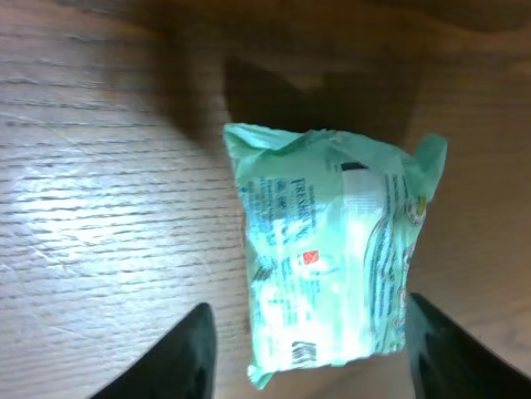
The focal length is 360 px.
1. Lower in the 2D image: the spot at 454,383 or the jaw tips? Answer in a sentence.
In the 2D image, the spot at 454,383 appears lower than the jaw tips.
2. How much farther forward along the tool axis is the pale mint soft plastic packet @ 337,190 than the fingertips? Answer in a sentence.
Along the gripper's pointing direction, the pale mint soft plastic packet @ 337,190 lies ahead of the fingertips by 1.3 centimeters.
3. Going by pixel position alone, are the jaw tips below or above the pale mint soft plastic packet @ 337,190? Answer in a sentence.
In the camera image, the jaw tips are below the pale mint soft plastic packet @ 337,190.
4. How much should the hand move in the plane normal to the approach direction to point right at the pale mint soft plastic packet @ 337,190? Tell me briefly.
Go 1.0 centimeters right and 3.5 centimeters up.
